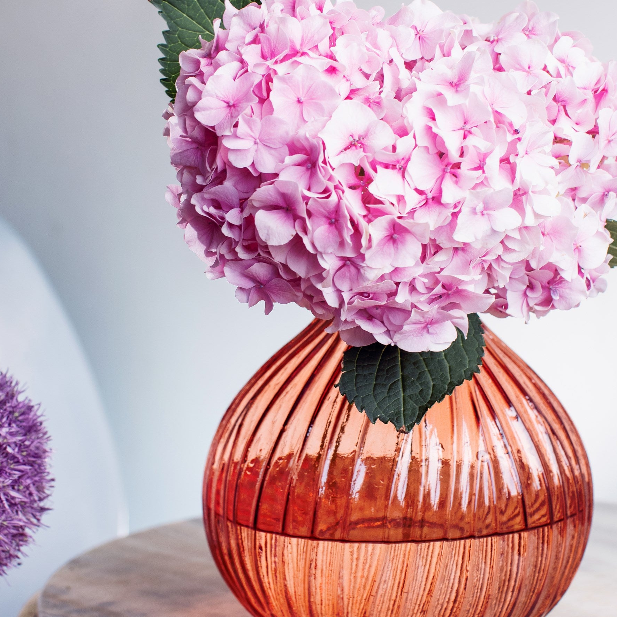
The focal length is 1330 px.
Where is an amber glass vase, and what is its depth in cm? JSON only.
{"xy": [397, 508], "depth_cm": 51.6}
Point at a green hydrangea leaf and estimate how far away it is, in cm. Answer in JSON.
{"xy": [407, 377], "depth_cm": 49.1}
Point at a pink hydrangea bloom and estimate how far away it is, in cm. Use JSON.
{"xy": [401, 163], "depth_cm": 45.9}
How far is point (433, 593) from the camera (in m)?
0.519
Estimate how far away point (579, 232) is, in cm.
48.7
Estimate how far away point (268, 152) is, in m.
0.463
